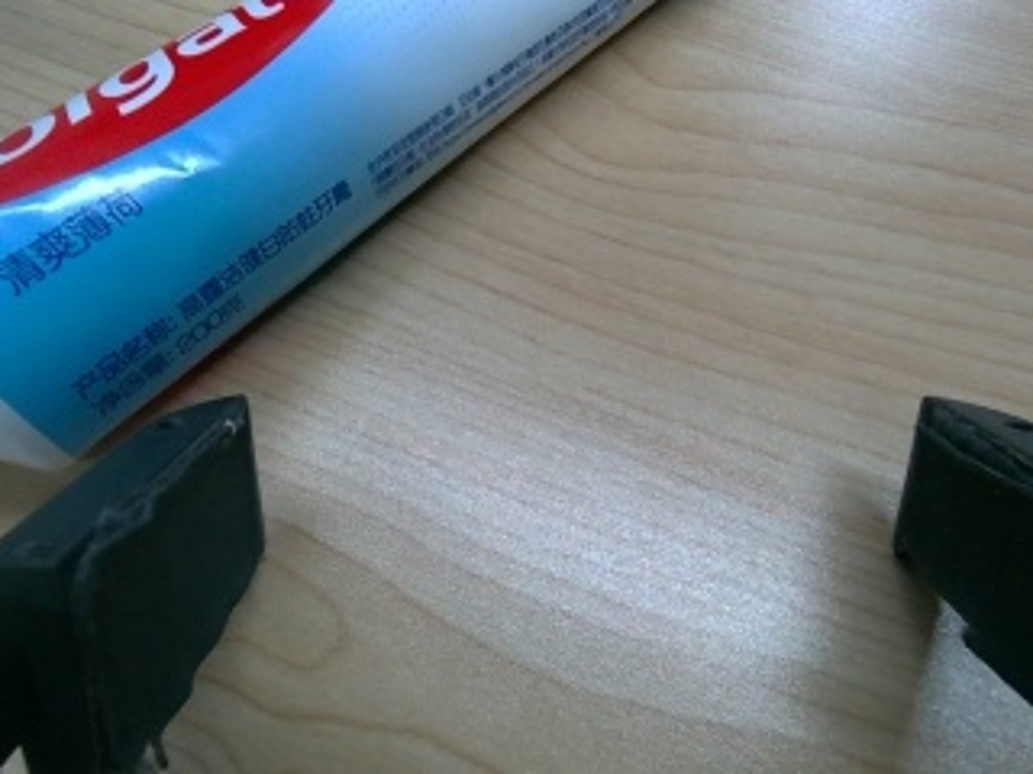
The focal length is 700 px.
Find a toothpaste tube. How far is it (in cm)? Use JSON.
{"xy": [66, 266], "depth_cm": 8.3}
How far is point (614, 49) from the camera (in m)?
0.147
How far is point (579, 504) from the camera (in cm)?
10.3
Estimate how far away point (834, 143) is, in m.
0.135
